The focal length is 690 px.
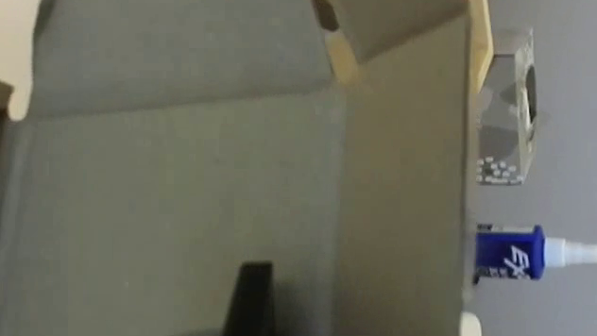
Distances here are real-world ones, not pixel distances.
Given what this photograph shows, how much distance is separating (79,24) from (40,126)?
35mm

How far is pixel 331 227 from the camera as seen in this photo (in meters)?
0.17

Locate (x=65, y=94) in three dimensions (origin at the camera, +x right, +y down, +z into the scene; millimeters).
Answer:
(-73, -23, 225)

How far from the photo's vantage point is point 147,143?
0.668 ft

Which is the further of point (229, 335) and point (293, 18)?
point (293, 18)

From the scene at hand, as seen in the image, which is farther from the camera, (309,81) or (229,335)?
(309,81)

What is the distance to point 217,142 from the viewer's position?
0.19 m

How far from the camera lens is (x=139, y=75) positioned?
212 millimetres

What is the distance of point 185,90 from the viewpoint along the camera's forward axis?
203mm

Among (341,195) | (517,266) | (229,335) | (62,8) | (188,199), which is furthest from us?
(517,266)

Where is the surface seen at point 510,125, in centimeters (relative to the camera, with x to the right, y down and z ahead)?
(18.2, -3.7, 58.9)

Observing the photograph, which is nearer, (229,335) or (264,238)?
(229,335)

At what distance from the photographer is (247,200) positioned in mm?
183

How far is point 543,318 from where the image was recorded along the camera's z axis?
2486mm

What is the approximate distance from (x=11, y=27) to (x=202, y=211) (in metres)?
0.15

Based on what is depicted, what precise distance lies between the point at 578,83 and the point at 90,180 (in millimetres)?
2527

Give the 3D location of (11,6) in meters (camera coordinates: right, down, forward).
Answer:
(-0.116, -0.065, 0.291)

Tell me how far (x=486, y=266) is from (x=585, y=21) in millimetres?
2108

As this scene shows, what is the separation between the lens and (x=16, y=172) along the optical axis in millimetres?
223

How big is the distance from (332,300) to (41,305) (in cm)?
9.3

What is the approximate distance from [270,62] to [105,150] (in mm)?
58

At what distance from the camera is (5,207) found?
22.0 centimetres

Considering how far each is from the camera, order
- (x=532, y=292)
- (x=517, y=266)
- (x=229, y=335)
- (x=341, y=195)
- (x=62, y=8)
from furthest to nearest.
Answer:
(x=532, y=292) → (x=517, y=266) → (x=62, y=8) → (x=341, y=195) → (x=229, y=335)
